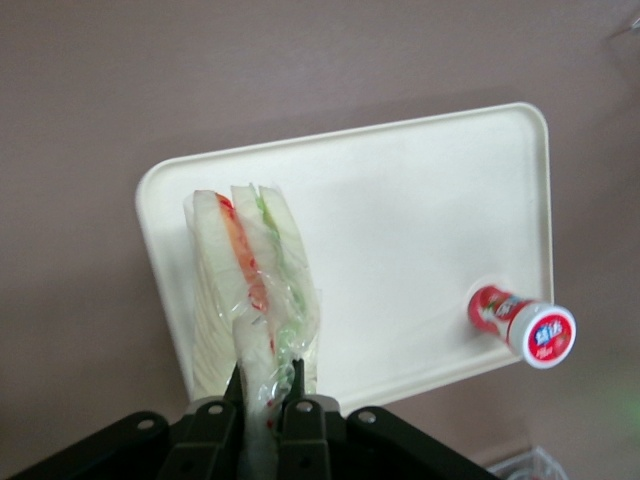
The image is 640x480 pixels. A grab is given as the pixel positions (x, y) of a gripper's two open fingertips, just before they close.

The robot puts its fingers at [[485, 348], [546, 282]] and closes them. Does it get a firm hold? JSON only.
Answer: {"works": true}

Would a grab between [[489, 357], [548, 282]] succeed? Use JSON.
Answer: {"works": true}

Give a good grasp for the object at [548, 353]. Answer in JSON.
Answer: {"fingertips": [[503, 360], [543, 288]]}

